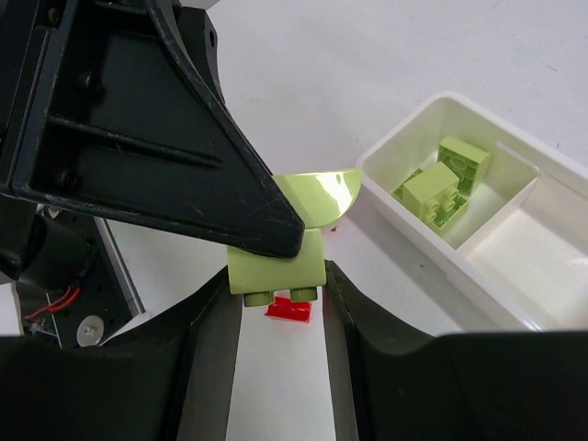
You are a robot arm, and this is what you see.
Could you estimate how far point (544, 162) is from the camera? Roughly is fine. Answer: About 230 mm
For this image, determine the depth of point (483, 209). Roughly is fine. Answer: About 279 mm
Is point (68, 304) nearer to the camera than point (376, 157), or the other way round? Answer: Point (376, 157)
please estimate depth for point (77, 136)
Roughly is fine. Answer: About 110 mm
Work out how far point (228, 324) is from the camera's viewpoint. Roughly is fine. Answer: About 111 mm
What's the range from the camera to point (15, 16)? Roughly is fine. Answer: About 103 mm
